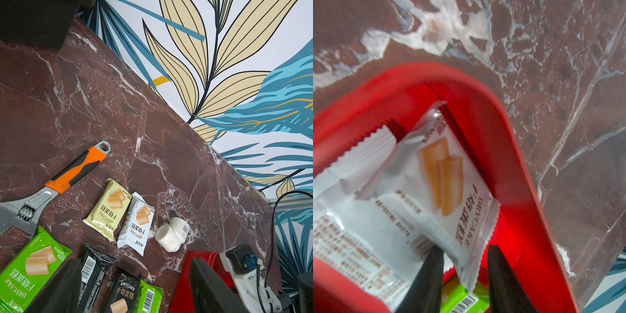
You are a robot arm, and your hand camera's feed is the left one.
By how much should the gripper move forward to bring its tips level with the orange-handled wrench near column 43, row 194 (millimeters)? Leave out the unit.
130
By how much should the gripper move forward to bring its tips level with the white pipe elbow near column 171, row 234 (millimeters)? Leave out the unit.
168
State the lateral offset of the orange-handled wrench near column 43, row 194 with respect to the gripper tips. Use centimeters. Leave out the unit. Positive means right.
-11.7
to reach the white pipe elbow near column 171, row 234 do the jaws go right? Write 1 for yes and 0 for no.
1
